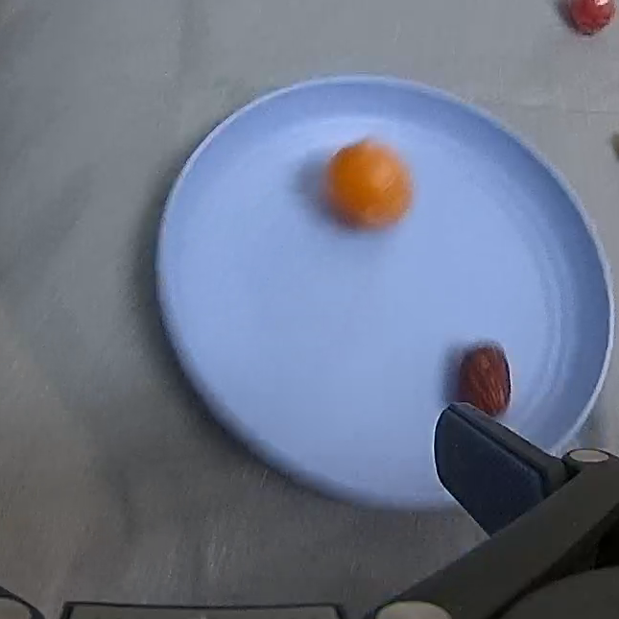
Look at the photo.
**A robot computes the horizontal offset from the dark red date to the orange fruit seen at <366, 180> in image pixels, with x increasing rightward. Is that offset positive or negative?**
negative

**If the robot exchanged the positions of the dark red date and the orange fruit seen at <366, 180>, would the dark red date appear on the left or right of the orange fruit seen at <366, 180>?**
left

**If you crop this photo from the bottom edge upward, is the orange fruit seen at <366, 180> the last of the two to be cut away, compared with the dark red date?**
yes

